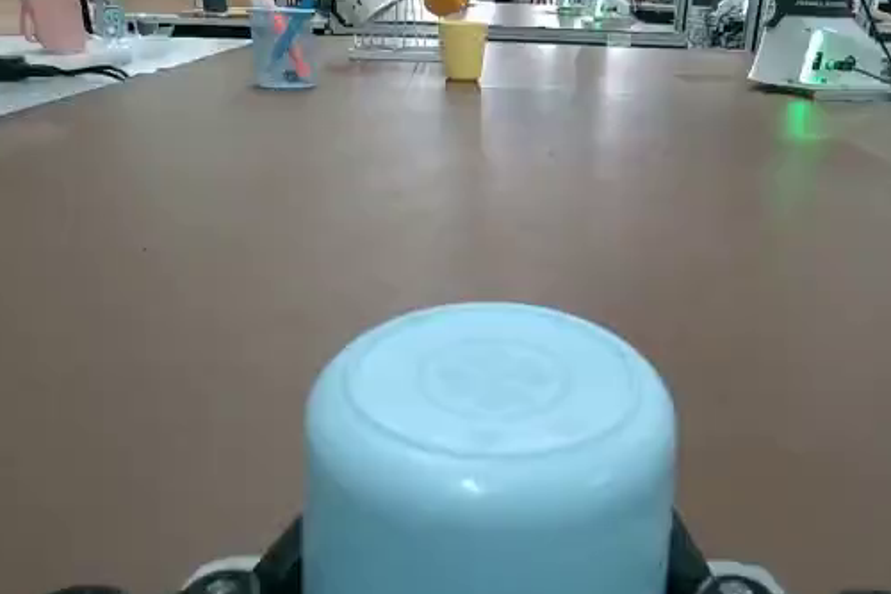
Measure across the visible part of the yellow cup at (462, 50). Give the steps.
Actual size ≈ 6.4 cm
Edges: (440, 48), (482, 52)
Size in the image = √((482 − 440)² + (52 − 48)²) = 42 px
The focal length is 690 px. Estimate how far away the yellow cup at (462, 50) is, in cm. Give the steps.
Distance = focal length × actual size / size in the image = 690 × 6.4 / 42 = 105.1 cm
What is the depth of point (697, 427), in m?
0.244
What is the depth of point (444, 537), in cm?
8.6
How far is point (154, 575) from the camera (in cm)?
17.4
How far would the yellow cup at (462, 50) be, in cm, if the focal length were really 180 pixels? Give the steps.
Distance = focal length × actual size / size in the image = 180 × 6.4 / 42 = 27.4 cm
